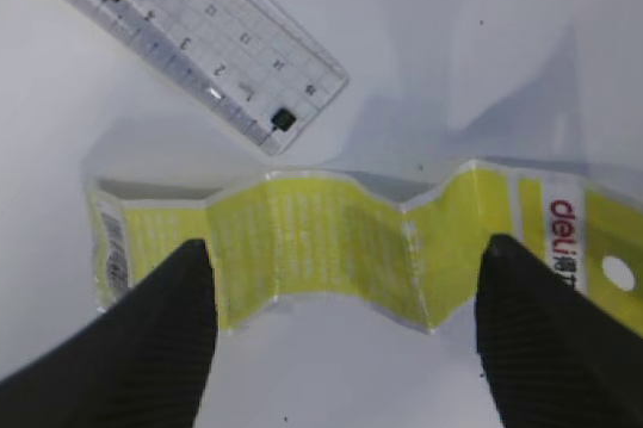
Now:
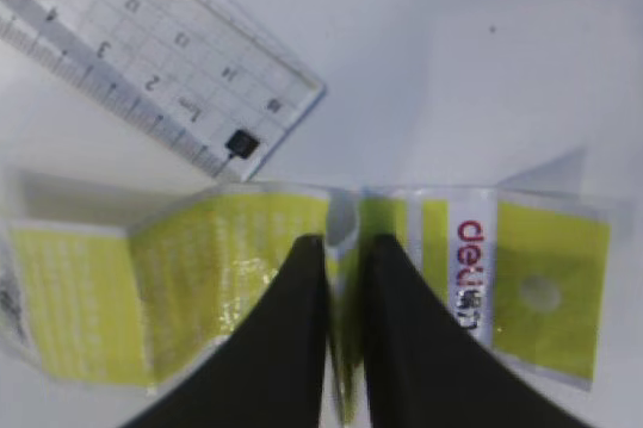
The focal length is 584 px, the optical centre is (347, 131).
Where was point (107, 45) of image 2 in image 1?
[189, 41]
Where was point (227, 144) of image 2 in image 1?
[272, 119]
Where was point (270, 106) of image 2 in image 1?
[307, 90]
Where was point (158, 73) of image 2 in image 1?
[224, 62]
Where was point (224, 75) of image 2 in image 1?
[275, 66]
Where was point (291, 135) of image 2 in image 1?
[321, 113]
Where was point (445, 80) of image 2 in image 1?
[438, 75]
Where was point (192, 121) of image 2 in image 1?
[247, 100]
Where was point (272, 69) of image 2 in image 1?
[310, 63]
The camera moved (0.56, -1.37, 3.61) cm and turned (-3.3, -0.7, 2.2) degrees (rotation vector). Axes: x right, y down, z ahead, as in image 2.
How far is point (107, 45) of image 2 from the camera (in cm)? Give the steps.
Match in image 1: (189, 41)
Lens distortion: small
With the camera's turn undone = (189, 41) rotated by (3.3, 0.7, -2.2) degrees = (191, 13)
Disparity in x = 191 - 107 = 84 px
Pixels from centre = 191 - 347 = -156 px
Depth = (focal length × move right - pixels from centre × move ahead) / disparity = (584 × 0.56 - (-156) × 3.61) / 84 = (327.04 - (-563.16)) / 84 = 890.2 / 84 = 10.6 cm
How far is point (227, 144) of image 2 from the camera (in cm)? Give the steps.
Match in image 1: (272, 119)
Lens distortion: small
With the camera's turn undone = (272, 119) rotated by (3.3, 0.7, -2.2) degrees = (278, 88)
Disparity in y = 88 - 144 = -56 px
Pixels from centre = 88 - 131 = -43 px
Depth = (focal length × move down - pixels from centre × move ahead) / disparity = (584 × (-1.37) - (-43) × 3.61) / (-56) = (-800.08 - (-155.23)) / (-56) = -644.85 / (-56) = 11.5 cm
